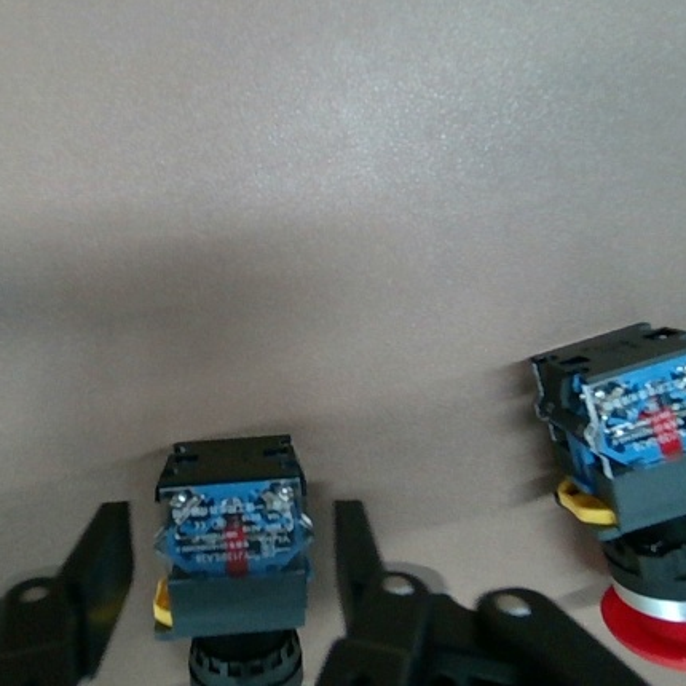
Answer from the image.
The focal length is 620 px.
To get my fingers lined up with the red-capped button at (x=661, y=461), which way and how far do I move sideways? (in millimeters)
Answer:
For the red-capped button at (x=661, y=461): 98 mm right.
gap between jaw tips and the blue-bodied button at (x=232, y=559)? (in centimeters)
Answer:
2.3 cm, roughly.
